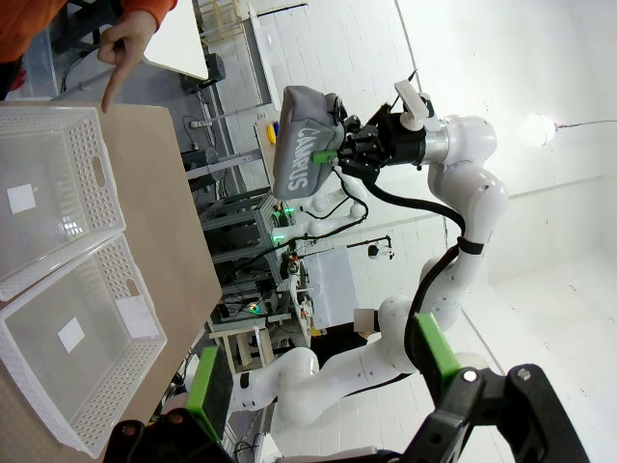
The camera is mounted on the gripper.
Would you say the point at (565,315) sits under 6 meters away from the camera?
Yes.
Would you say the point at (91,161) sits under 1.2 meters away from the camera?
Yes.
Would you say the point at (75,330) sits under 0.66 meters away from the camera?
Yes.
